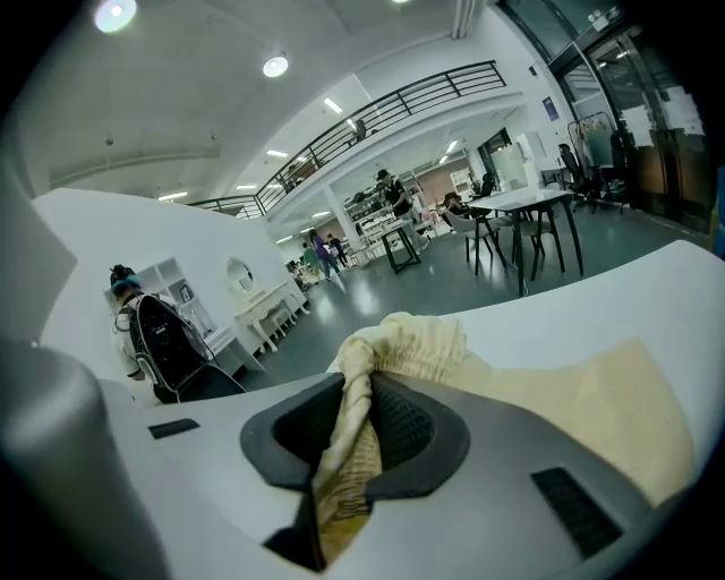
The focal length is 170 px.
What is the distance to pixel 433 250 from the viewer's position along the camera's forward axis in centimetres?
317.2

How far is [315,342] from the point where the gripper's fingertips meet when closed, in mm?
2210

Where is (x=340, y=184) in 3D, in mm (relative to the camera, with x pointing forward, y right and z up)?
(4538, -552, 2979)

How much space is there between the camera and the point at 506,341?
251mm

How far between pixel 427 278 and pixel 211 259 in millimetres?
3221

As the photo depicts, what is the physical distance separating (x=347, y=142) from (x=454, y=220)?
13.287 ft

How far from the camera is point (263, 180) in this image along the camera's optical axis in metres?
7.057

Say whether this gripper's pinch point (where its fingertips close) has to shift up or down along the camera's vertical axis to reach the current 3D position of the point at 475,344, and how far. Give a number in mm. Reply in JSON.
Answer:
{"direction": "down", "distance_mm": 61}

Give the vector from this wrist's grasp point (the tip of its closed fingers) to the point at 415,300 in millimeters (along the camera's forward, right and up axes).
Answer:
(1846, 663, -117)

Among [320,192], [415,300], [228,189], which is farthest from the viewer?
[228,189]

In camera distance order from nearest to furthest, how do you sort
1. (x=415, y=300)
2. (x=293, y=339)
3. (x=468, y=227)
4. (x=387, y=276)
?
(x=468, y=227) → (x=415, y=300) → (x=293, y=339) → (x=387, y=276)

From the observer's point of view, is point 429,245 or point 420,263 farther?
point 429,245

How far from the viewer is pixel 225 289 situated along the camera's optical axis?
2237mm

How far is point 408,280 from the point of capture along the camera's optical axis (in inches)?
99.54

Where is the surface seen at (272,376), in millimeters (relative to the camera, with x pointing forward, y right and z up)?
(1818, -1061, -1105)

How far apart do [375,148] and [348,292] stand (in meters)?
3.419

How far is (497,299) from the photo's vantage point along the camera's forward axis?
128.4cm

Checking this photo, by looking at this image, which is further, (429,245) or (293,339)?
(429,245)

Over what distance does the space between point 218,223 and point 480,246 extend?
4.361 metres

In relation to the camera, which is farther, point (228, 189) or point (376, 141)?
point (228, 189)

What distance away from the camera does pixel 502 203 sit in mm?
1149

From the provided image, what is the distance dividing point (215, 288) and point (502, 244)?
13.956 ft

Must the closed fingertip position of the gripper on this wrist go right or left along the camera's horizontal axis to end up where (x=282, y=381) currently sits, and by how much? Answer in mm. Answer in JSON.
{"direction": "left", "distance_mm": 847}

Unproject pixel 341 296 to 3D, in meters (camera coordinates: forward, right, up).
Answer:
(3.281, -0.345, -0.192)

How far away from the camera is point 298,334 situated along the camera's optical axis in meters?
2.569

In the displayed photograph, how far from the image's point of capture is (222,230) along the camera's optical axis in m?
2.411

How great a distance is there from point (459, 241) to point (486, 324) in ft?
10.624
